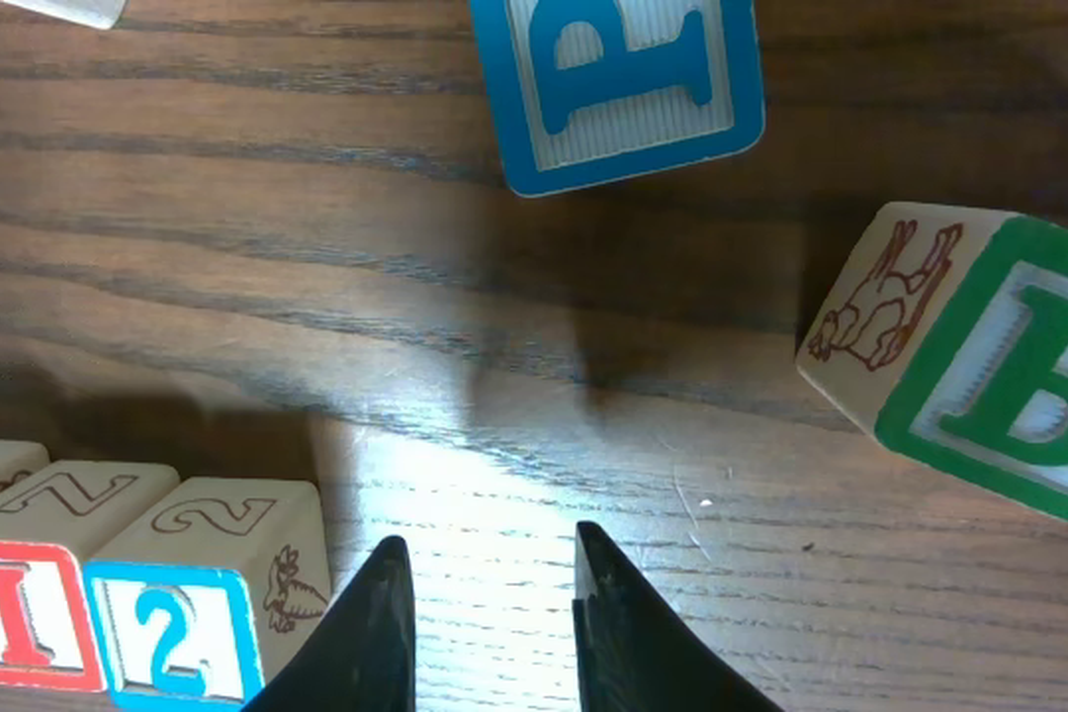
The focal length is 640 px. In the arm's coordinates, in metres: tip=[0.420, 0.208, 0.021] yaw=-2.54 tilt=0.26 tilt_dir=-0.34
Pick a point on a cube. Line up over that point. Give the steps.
Cube: pixel (956, 347)
Where the gripper would land: (495, 503)
Gap right in the picture ≈ 0.057 m
Gap up in the picture ≈ 0.039 m
Picture right, in the arm's axes = (cos(yaw), sin(yaw)) = (cos(-2.54), sin(-2.54)) = (-0.824, -0.566)
Picture up, in the arm's axes = (-sin(yaw), cos(yaw)) = (0.566, -0.824)
Move = gap right × picture right + gap up × picture up = 0.057 × (-0.824, -0.566) + 0.039 × (0.566, -0.824) = (-0.025, -0.064) m
Goal = tip + move = (0.420, 0.208) + (-0.025, -0.064) = (0.395, 0.144) m
Distance to move = √((-0.025)² + (-0.064)²) = 0.069 m
Lined up before the move (within 0.02 m)? 0.069 ≥ 0.02, so no
